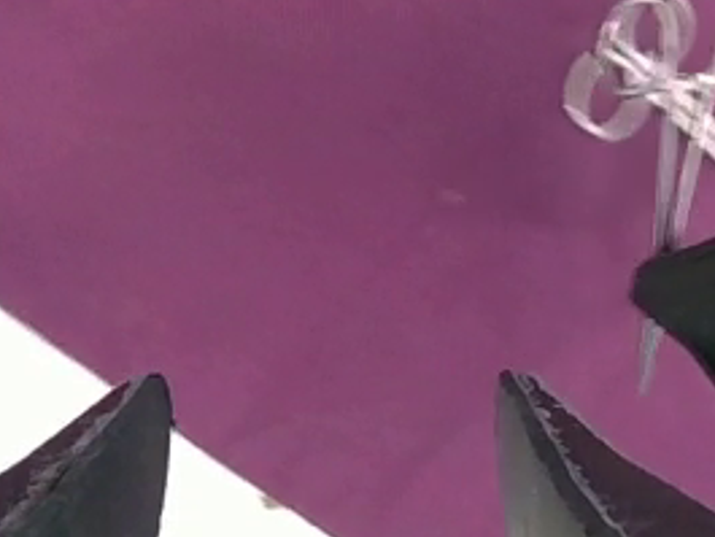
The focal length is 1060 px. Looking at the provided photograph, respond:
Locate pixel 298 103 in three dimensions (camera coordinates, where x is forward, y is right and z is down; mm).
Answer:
(282, -16, -44)

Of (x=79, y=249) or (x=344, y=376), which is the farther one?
(x=344, y=376)

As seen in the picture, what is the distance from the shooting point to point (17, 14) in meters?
0.242

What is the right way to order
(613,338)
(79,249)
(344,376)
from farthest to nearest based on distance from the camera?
(613,338), (344,376), (79,249)

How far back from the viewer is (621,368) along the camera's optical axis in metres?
0.372

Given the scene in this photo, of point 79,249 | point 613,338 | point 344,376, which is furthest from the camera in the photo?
point 613,338

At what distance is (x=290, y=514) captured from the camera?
32.6cm

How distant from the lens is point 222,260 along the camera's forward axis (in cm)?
28.6

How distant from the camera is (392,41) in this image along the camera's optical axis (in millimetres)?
288

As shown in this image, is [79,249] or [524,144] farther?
[524,144]

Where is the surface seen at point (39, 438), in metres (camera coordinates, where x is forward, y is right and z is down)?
(0.280, -0.083, 0.044)

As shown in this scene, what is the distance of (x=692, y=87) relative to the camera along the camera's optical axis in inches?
13.59

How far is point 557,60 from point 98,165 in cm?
14.1

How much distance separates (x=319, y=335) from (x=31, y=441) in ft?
0.275

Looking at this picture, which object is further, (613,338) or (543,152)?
(613,338)

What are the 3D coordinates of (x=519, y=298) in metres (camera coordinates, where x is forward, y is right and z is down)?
(0.339, 0.052, 0.009)

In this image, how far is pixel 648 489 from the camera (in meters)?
0.100

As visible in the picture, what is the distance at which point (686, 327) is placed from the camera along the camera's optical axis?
0.293 m

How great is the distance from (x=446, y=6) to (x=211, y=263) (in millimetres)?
97

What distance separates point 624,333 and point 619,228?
0.131 ft

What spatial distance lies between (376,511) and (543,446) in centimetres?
23.4

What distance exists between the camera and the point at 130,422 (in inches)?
4.88
